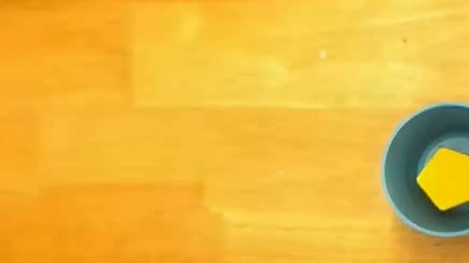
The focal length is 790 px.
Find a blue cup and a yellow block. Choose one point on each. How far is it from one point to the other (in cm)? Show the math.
Blue cup: at (452, 125), depth: about 51.2 cm
Yellow block: at (452, 174), depth: about 49.0 cm
Gap in the image plane: about 3.4 cm
Depth gap = 51.2 - 49.0 = 2.2 cm
Distance = sqrt(gap in the image plane^2 + depth gap^2) = sqrt(3.4^2 + 2.2^2) = 4.0 cm
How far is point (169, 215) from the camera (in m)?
0.598
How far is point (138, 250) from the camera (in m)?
0.608
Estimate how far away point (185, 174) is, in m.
0.593
